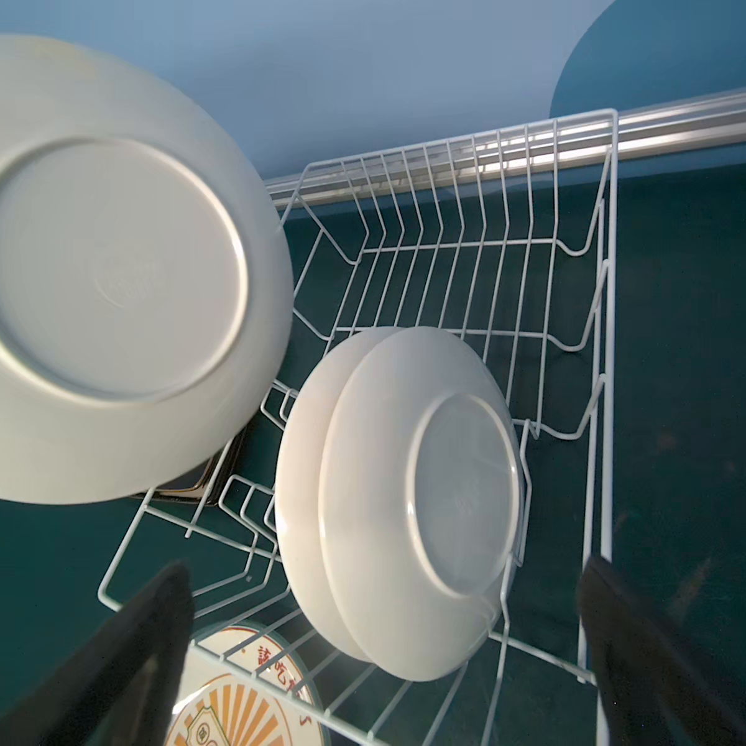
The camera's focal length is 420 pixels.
Give the lateral move that would center the gripper on the dish rack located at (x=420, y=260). Give it in cm. Tell me briefly.
=> About 5.2 centimeters right.
Does the round plate located at (x=51, y=345) lie on the left-hand or right-hand side of the gripper? Tell me briefly.
=> My answer: left.
How far ahead of the fingertips, in the direction they point, is the round plate located at (x=51, y=345), in cm? Tell me briefly.
=> Still 9.7 centimeters.
I need the approach-axis distance from the fingertips to the dish rack. Give it in cm. Tell me briefly.
=> Roughly 43.4 centimeters.
